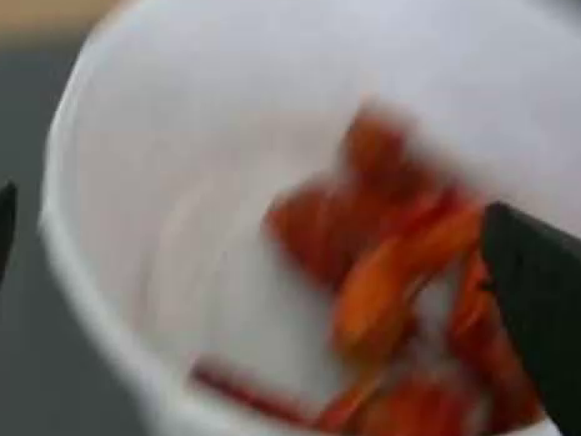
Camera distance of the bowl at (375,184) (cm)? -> 33.1 cm.
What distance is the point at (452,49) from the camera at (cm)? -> Somewhere near 31.5 cm.
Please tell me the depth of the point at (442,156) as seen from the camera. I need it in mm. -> That's 329 mm.
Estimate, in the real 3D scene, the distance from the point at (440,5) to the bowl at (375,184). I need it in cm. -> Roughly 7.3 cm.
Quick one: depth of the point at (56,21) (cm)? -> I'd say 46.3 cm.
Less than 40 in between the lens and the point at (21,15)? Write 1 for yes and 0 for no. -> 1
